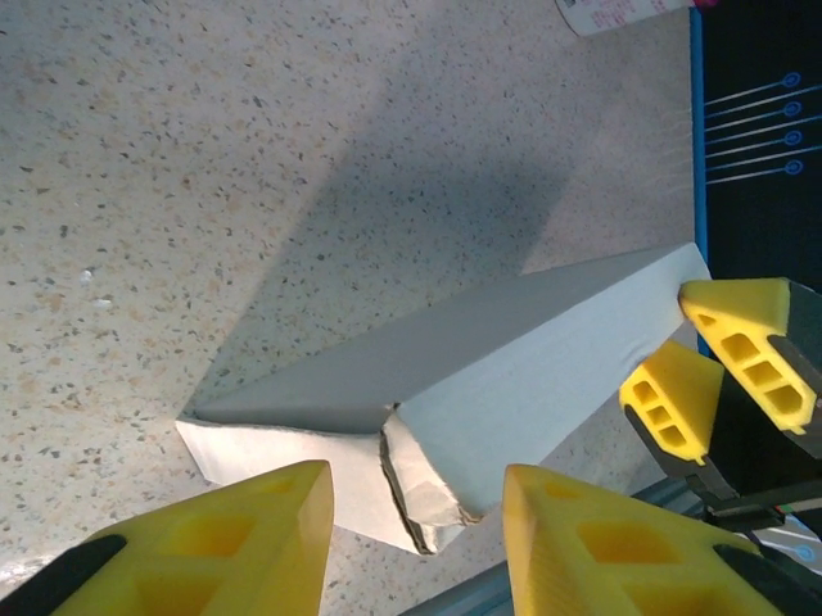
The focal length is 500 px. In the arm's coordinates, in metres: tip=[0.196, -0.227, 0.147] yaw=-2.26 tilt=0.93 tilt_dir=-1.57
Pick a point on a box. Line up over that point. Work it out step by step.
Box: pixel (514, 372)
Spot straight below the gripper: (365, 475)
Gap right in the picture ≈ 0.039 m
Gap up in the picture ≈ 0.020 m
Picture right, in the arm's axes = (cos(yaw), sin(yaw)) = (cos(-2.26), sin(-2.26)) = (-0.636, -0.772)
Picture up, in the arm's axes = (-sin(yaw), cos(yaw)) = (0.772, -0.636)
Move = gap right × picture right + gap up × picture up = 0.039 × (-0.636, -0.772) + 0.020 × (0.772, -0.636) = (-0.009, -0.043) m
Goal = tip + move = (0.196, -0.227) + (-0.009, -0.043) = (0.187, -0.270) m
Distance to move = √((-0.009)² + (-0.043)²) = 0.044 m
Lined up before the move (within 0.02 m)? 0.044 ≥ 0.02, so no
